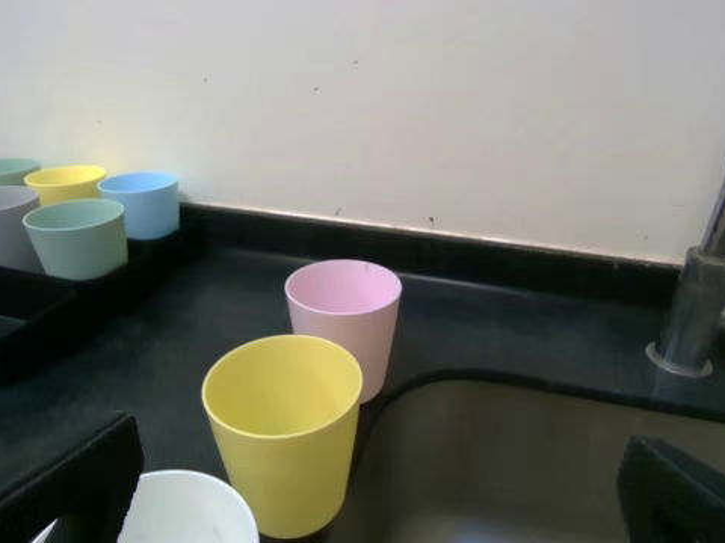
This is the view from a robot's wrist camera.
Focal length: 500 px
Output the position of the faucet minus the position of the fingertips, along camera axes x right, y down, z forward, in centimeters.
23.7, -1.3, 25.4

